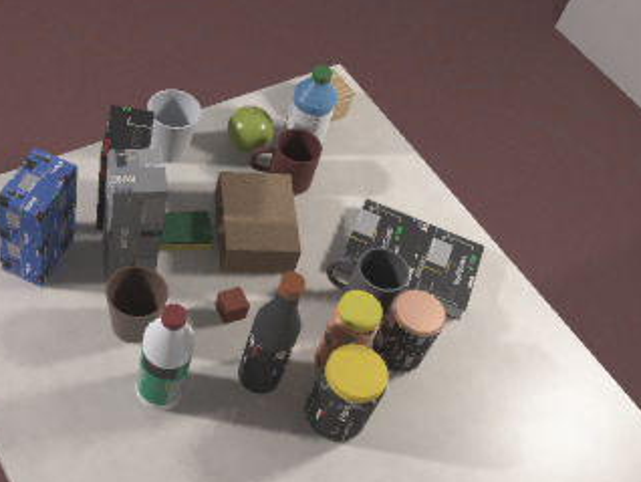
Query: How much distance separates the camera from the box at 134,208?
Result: 4.0 feet
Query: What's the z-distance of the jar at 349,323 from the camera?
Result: 4.0 feet
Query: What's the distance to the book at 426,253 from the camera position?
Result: 4.8 feet
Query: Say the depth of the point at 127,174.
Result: 3.9 feet
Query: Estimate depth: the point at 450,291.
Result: 4.7 feet
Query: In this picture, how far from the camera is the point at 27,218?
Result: 3.9 feet
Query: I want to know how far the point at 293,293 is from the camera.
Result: 3.7 feet
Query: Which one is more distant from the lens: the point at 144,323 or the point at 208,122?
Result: the point at 208,122
